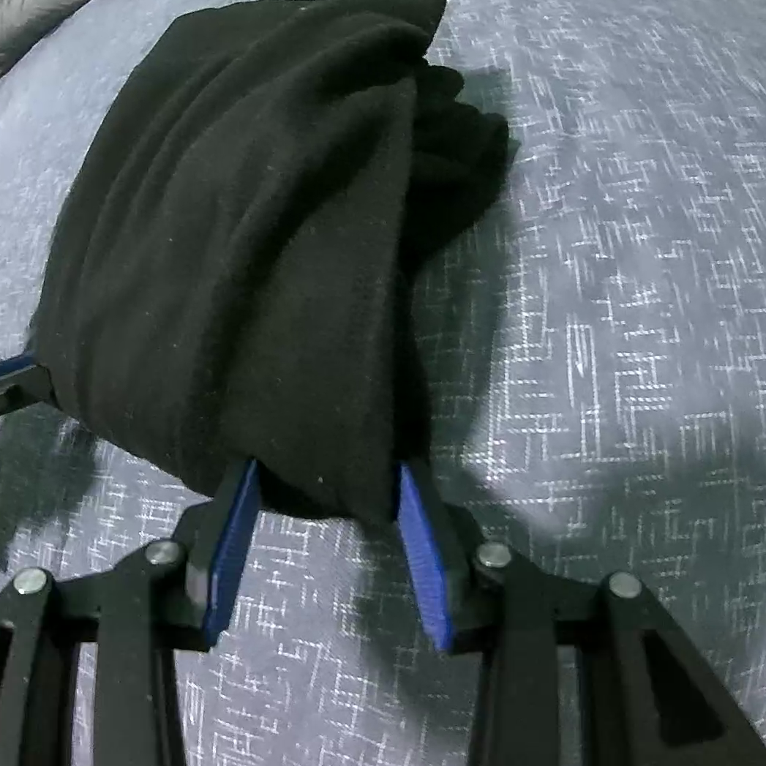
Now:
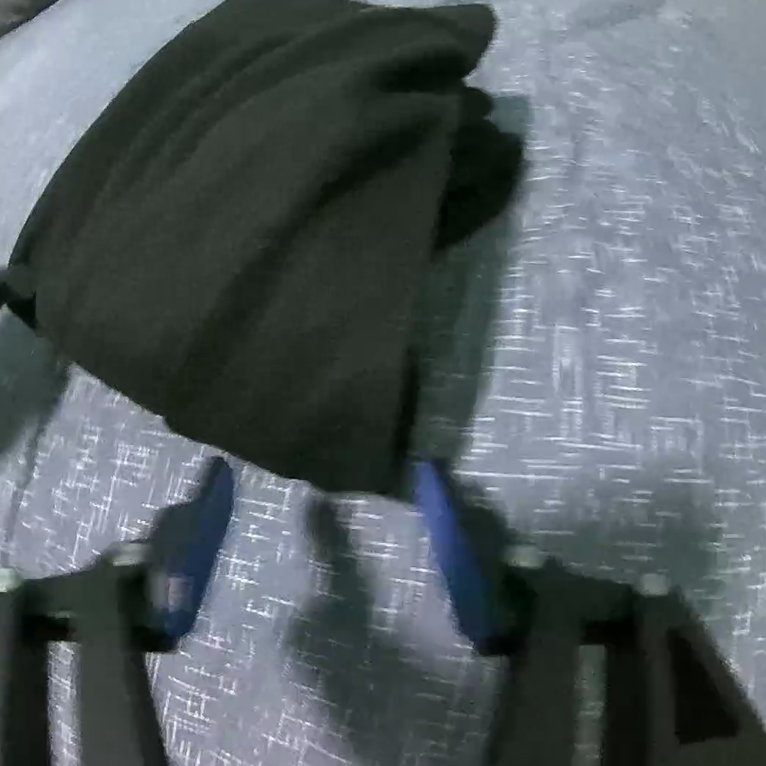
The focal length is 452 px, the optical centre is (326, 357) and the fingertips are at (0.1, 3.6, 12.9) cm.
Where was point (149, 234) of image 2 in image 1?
[139, 280]
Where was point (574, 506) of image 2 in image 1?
[598, 527]
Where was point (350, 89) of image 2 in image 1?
[301, 96]
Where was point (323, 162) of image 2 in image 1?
[286, 179]
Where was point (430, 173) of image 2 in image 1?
[391, 172]
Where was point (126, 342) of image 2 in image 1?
[136, 396]
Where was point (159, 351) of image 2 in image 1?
[165, 404]
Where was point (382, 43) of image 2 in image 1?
[327, 39]
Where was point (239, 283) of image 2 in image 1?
[226, 324]
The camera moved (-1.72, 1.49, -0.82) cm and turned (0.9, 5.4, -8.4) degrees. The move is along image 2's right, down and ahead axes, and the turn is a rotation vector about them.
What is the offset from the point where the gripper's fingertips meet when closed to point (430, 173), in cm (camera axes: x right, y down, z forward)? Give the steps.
Match in image 1: (391, 172)
Lens distortion: noticeable, but triangulation still works here
Without the rotation = (391, 172) rotated by (-0.9, -5.4, 8.4) degrees = (373, 190)
Disparity in x = 373 - 430 = -57 px
Pixels from centre = 373 - 326 = 47 px
Depth = (focal length * move right - pixels from centre * move ahead) / disparity = (452 * (-1.72) - 47 * (-0.82)) / (-57) = (-777.44 - (-38.54)) / (-57) = -738.9 / (-57) = 13.0 cm
Right of the camera: about 3.2 cm
Down from the camera: about -5.7 cm
Offset = (right, down, depth) - fingertips = (3.2, -5.7, 13.0) - (0.1, 3.6, 12.9) = (3.1, -9.3, 0.1) cm
Would the fingertips close on that exact spot? no
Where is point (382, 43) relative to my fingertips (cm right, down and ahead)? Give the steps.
Match in image 1: (327, 39)
Lens distortion: noticeable, but triangulation still works here
Without the rotation = (327, 39) rotated by (-0.9, -5.4, 8.4) degrees = (330, 50)
Disparity in x = 330 - 382 = -52 px
Pixels from centre = 330 - 326 = 4 px
Depth = (focal length * move right - pixels from centre * move ahead) / disparity = (452 * (-1.72) - 4 * (-0.82)) / (-52) = (-777.44 - (-3.28)) / (-52) = -774.16 / (-52) = 14.9 cm
Right of the camera: about 2.2 cm
Down from the camera: about -12.6 cm
Offset = (right, down, depth) - fingertips = (2.2, -12.6, 14.9) - (0.1, 3.6, 12.9) = (2.1, -16.2, 2.0) cm
Would the fingertips close on that exact spot? no
